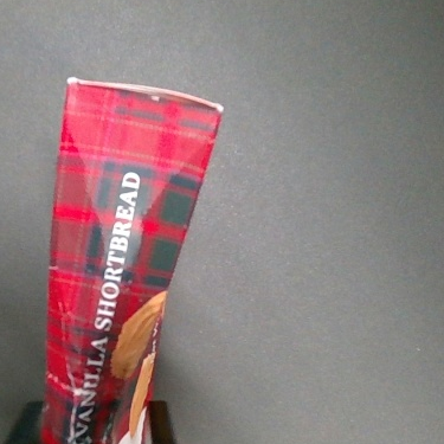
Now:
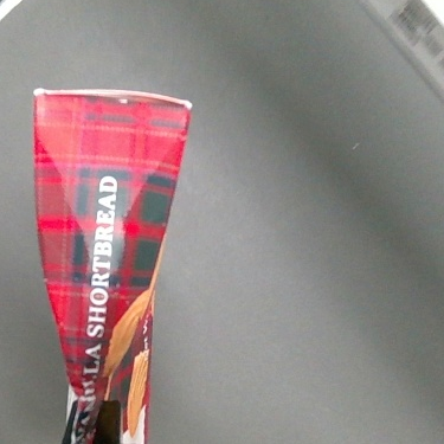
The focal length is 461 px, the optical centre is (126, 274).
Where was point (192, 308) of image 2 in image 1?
[225, 389]
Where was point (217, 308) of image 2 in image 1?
[274, 391]
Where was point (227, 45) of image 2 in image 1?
out of view
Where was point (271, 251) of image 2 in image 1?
[388, 287]
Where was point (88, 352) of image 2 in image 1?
moved
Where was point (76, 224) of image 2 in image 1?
moved
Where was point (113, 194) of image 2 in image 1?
moved
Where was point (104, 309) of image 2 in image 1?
moved
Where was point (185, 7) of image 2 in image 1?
out of view
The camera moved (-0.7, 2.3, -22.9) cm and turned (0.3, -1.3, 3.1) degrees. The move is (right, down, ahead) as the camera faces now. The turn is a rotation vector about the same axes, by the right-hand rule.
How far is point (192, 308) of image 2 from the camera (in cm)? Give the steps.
Match in image 1: (225, 389)
Lens distortion: small
With the camera's turn undone = (225, 389) rotated by (-0.3, 1.3, -3.1) degrees = (242, 386)
Shift in y = 386 − 308 = 78 px
Pixels from centre = 386 − 274 = 112 px
Depth = (focal length × move down − pixels from centre × move ahead) ÷ shift = (461 × 2.3 − 112 × (-22.9)) ÷ 78 = (1060.3 − (-2564.8)) ÷ 78 = 3625.1 ÷ 78 = 46.5 cm
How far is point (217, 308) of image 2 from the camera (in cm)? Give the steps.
Match in image 1: (274, 391)
Lens distortion: small
With the camera's turn undone = (274, 391) rotated by (-0.3, 1.3, -3.1) degrees = (292, 386)
Shift in y = 386 − 308 = 78 px
Pixels from centre = 386 − 274 = 112 px
Depth = (focal length × move down − pixels from centre × move ahead) ÷ shift = (461 × 2.3 − 112 × (-22.9)) ÷ 78 = (1060.3 − (-2564.8)) ÷ 78 = 3625.1 ÷ 78 = 46.5 cm
